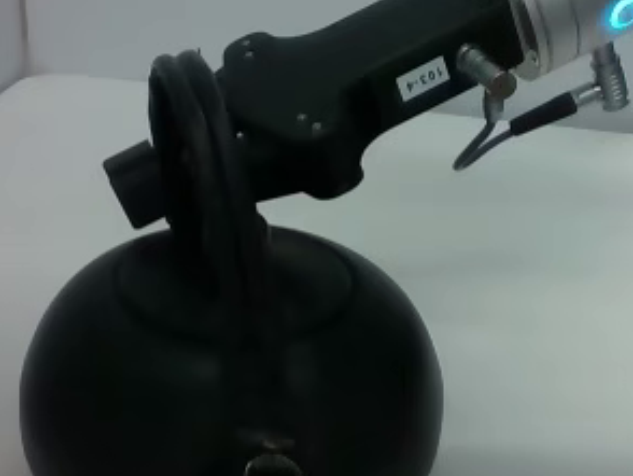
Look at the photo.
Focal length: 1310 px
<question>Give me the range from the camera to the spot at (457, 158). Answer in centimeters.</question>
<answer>approximately 73.3 centimeters</answer>
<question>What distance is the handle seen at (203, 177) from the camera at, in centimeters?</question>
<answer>approximately 35.7 centimeters</answer>
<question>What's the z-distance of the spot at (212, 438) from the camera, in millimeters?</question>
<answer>approximately 354 millimeters</answer>
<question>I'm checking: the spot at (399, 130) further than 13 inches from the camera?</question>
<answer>yes</answer>
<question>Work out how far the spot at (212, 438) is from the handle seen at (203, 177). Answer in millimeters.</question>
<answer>approximately 71 millimeters</answer>
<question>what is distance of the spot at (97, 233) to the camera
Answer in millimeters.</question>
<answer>approximately 628 millimeters</answer>
